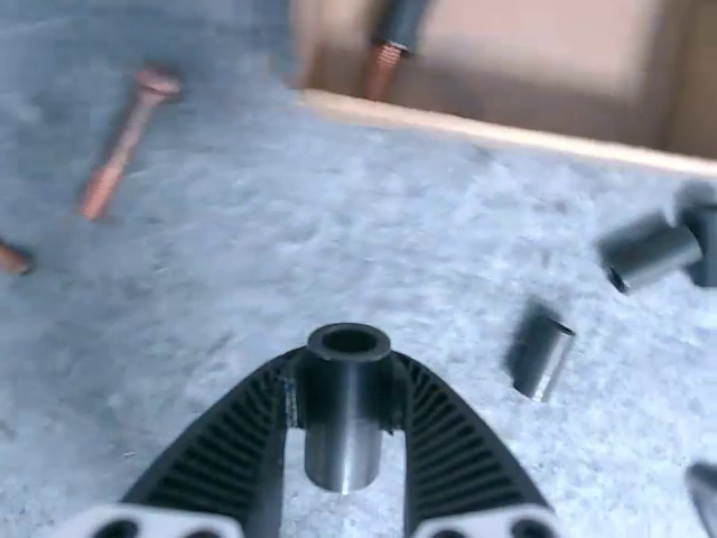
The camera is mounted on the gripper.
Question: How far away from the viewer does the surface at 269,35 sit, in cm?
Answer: 20.5 cm or so.

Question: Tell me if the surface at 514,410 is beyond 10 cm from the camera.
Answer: Yep.

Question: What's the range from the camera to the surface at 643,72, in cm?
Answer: Roughly 20.7 cm from the viewpoint.

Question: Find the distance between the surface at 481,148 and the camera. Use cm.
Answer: Its depth is about 21.5 cm.

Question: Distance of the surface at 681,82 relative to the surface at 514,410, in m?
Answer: Roughly 0.160 m.

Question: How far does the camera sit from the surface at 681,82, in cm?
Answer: Somewhere near 20.7 cm.

